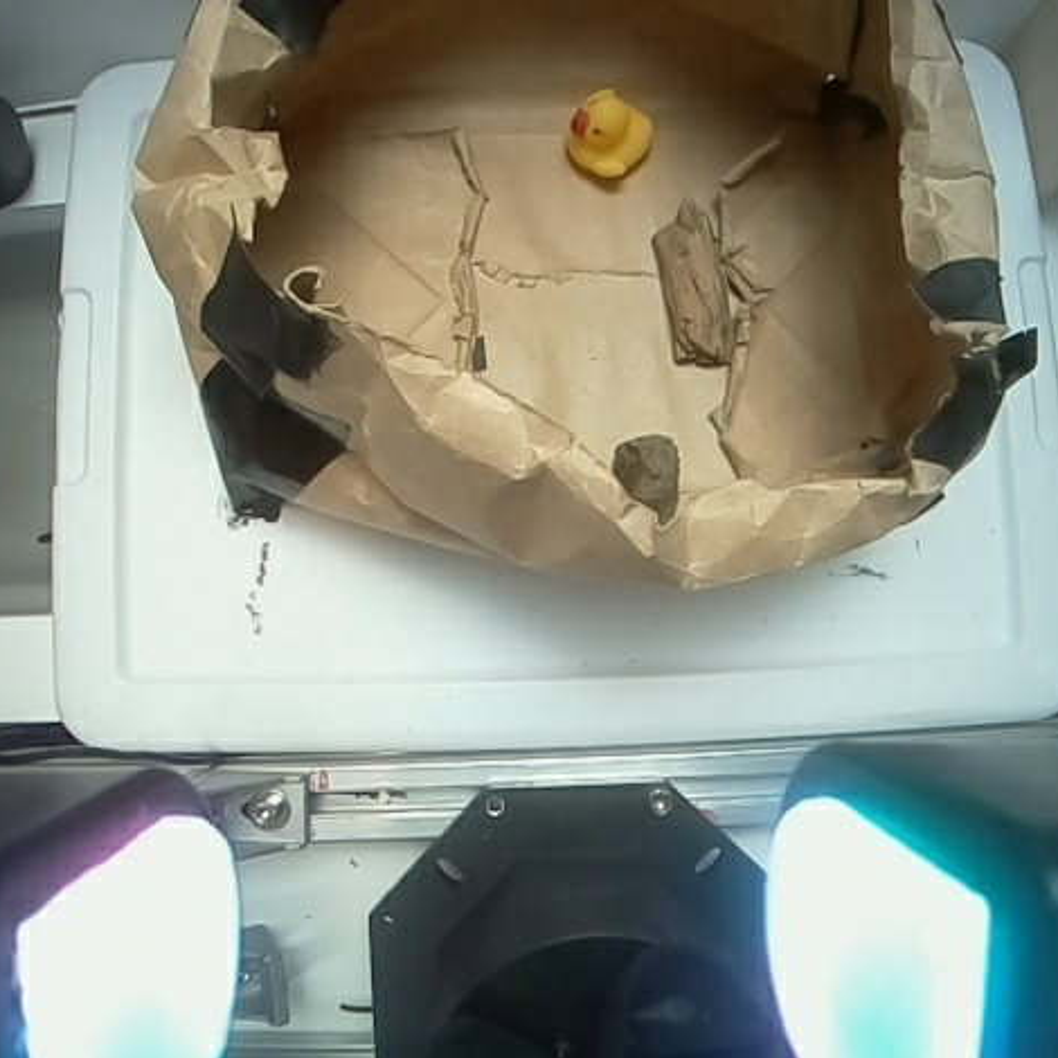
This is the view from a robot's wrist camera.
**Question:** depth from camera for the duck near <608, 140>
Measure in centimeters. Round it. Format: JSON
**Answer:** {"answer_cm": 28}

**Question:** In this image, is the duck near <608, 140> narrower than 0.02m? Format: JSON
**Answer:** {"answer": false}

